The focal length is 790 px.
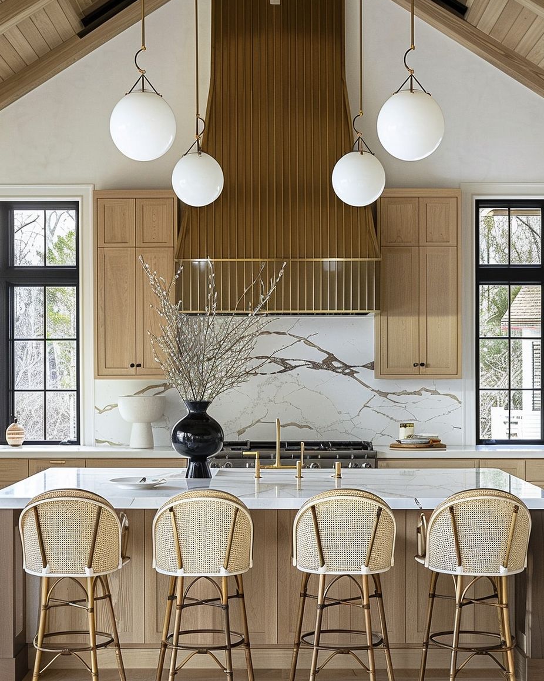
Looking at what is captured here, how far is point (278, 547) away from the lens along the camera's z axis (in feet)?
12.1

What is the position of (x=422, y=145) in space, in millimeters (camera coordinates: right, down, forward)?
(590, -762, 3075)

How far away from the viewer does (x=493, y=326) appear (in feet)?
20.0

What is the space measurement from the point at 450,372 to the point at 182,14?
131 inches

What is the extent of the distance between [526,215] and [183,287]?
271cm

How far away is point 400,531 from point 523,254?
316 cm

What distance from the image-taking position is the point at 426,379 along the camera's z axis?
231 inches

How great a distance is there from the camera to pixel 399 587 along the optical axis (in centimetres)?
370

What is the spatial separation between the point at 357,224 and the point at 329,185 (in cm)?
34

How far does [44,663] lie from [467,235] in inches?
160

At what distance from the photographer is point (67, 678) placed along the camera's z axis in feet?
12.0

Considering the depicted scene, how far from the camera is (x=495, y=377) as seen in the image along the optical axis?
6.11m

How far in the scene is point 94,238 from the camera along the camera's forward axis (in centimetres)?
566

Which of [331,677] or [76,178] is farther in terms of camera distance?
[76,178]

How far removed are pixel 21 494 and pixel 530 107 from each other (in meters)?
4.57

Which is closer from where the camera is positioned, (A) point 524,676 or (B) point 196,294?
(A) point 524,676

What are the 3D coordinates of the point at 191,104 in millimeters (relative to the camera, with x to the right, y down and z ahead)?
(-605, -1779, 5936)

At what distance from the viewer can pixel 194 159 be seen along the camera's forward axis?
3587 millimetres

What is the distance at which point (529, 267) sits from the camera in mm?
6081

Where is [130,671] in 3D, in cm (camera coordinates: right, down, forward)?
(-66, 154, 371)

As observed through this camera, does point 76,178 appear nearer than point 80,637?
No
